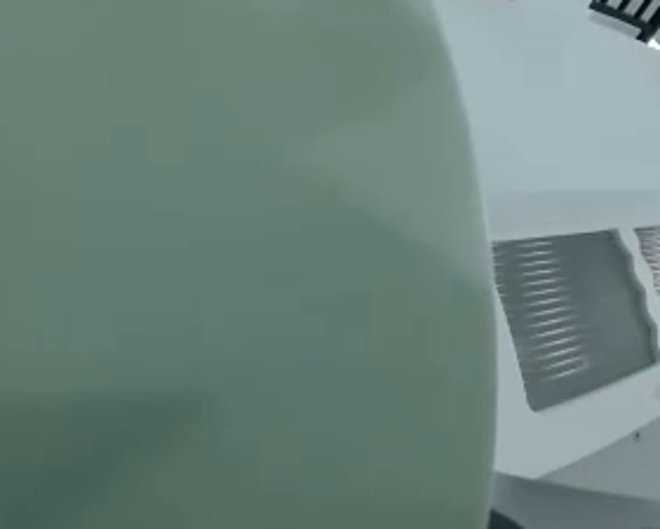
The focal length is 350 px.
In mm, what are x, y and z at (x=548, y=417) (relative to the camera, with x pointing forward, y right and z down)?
(319, 216, 141)

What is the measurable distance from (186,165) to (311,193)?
2.2 cm

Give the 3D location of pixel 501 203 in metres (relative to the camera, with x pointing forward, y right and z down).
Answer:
(0.407, 0.197, -0.069)

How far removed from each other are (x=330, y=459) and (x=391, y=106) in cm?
6.8

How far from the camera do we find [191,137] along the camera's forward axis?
0.182 feet

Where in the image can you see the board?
(224,243)

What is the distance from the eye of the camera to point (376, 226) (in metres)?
0.066

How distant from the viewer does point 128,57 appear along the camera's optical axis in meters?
0.052

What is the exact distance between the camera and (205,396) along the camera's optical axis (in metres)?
0.055

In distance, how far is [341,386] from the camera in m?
0.063

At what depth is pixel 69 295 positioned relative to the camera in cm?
4.7

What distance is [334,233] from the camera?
6.3 cm

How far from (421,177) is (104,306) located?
0.063m

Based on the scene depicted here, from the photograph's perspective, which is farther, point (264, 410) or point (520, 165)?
point (520, 165)

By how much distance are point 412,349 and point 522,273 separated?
370 millimetres

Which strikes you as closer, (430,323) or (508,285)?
(430,323)

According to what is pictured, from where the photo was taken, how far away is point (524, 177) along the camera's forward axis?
79.5 centimetres

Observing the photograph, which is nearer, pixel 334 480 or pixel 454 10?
pixel 334 480
